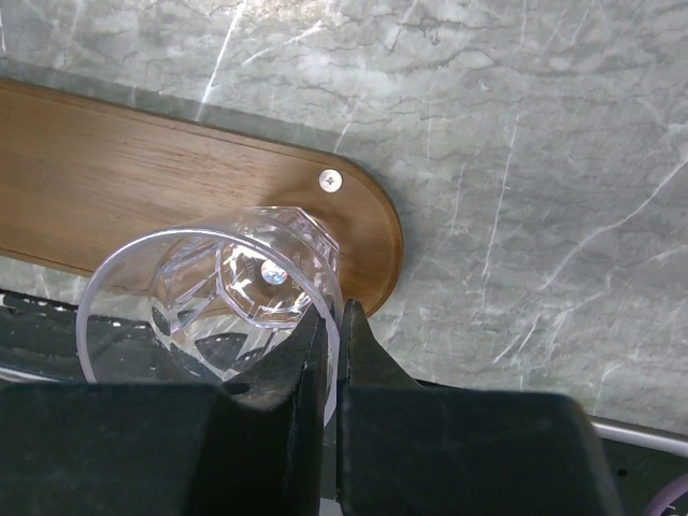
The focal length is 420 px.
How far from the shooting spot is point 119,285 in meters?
0.15

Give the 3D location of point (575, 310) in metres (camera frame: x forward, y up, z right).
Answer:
(0.243, -0.032, 0.130)

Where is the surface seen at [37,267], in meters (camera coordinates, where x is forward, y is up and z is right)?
(0.281, -0.008, -0.212)

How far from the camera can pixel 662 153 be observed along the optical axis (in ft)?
0.69

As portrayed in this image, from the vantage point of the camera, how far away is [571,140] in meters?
0.21

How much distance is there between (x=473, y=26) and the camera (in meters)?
0.20

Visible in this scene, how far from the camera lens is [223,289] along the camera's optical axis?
7.66 inches

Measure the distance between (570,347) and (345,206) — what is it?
0.16 metres

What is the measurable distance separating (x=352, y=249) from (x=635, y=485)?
0.795 ft

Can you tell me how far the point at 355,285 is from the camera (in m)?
0.23

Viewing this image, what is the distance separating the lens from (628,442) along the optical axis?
0.867ft

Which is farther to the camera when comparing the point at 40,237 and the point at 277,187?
the point at 40,237

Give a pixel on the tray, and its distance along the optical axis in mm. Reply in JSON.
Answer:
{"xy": [130, 183], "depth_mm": 224}

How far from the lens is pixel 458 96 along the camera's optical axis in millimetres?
212

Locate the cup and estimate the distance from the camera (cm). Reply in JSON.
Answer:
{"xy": [205, 291], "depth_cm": 18.9}

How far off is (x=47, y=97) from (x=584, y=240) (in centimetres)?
29.1

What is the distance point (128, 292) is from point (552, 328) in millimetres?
224

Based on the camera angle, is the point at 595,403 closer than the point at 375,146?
No

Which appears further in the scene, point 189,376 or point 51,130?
point 51,130
